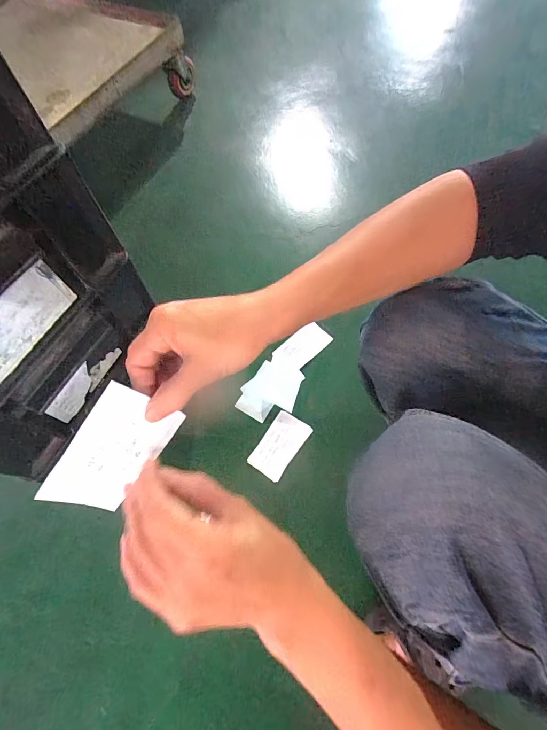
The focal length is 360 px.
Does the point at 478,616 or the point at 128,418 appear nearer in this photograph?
the point at 478,616

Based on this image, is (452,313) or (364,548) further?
(452,313)

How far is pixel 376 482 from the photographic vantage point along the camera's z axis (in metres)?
0.232

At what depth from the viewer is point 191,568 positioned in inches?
7.32

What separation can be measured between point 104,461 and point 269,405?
0.386 metres

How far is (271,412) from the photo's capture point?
63.5cm

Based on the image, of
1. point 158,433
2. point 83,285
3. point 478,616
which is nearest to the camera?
point 478,616

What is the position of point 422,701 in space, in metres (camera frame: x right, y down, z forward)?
(0.086, 0.193, 0.205)

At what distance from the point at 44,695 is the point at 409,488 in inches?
23.86

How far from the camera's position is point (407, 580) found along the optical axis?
21.5cm

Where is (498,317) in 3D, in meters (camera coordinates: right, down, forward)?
(0.187, -0.039, 0.297)

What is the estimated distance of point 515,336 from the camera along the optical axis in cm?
28.9

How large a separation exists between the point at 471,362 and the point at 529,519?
0.120 m

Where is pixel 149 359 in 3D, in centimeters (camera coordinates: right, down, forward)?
(-8.7, -0.4, 25.0)

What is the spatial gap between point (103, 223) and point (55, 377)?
0.498ft

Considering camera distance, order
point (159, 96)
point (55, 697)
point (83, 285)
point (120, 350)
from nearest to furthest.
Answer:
point (83, 285) → point (120, 350) → point (55, 697) → point (159, 96)

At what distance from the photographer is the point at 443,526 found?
19.8cm

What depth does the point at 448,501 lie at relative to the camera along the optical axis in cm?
19.9

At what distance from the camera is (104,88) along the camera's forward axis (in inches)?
32.16

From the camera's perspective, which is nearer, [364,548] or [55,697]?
[364,548]

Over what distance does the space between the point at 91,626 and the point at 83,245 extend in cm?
52.1

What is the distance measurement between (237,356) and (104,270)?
198 millimetres

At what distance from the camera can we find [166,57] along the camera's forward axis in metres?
0.895
